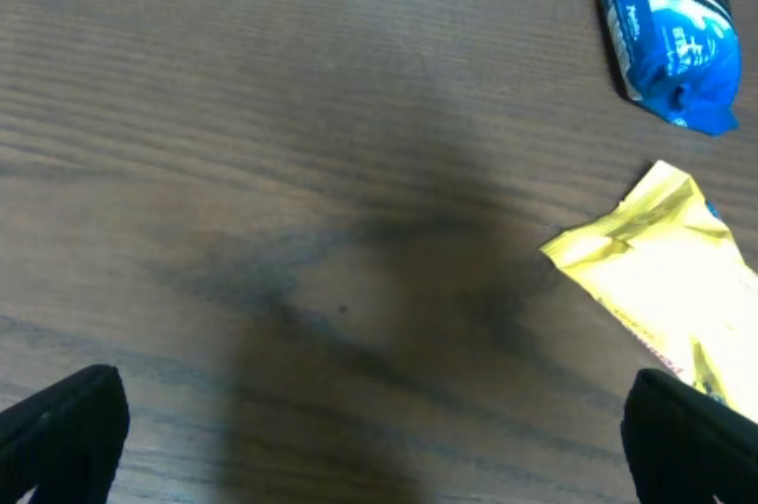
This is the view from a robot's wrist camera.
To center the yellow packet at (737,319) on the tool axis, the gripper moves 11.8 cm right and 3.7 cm down.
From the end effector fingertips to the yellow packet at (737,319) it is 14.1 cm.
